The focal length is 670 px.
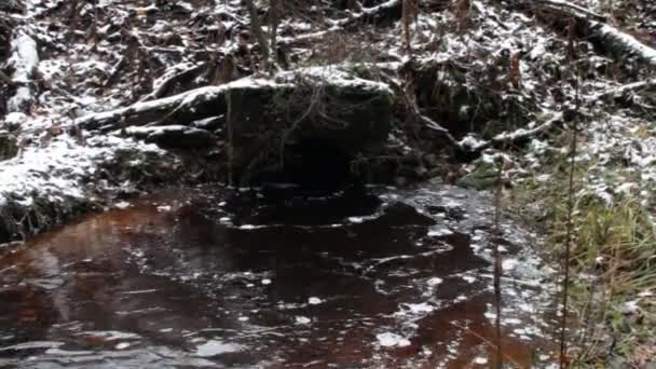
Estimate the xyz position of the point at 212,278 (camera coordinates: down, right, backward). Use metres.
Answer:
(0.71, -0.87, -5.05)

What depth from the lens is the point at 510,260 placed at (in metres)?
5.34

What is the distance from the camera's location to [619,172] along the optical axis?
6.07 metres

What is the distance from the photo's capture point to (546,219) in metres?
6.12

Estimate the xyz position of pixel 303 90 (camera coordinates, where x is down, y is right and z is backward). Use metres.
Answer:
(-0.97, -0.25, -6.86)

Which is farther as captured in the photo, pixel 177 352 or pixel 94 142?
pixel 94 142

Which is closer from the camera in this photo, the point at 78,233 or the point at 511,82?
the point at 78,233

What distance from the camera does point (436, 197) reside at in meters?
6.94

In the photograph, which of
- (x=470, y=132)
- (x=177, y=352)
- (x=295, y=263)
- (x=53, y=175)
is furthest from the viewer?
(x=470, y=132)

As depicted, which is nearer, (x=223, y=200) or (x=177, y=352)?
(x=177, y=352)

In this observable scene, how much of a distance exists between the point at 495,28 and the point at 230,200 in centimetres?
478

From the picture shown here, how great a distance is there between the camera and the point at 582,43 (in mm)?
9055

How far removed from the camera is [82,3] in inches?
382

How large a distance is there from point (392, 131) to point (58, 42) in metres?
4.85

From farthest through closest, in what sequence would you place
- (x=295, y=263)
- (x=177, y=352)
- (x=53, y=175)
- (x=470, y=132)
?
(x=470, y=132)
(x=53, y=175)
(x=295, y=263)
(x=177, y=352)

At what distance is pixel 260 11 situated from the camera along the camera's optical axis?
9500 mm

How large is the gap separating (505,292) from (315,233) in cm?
188

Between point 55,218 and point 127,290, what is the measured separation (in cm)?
170

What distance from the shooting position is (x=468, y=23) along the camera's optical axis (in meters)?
9.00

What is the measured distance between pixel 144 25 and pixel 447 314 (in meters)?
6.88

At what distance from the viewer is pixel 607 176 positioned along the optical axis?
6.07 m

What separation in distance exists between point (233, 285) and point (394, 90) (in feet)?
12.1

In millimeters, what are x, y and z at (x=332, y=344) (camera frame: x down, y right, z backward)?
(978, 30, -4090)
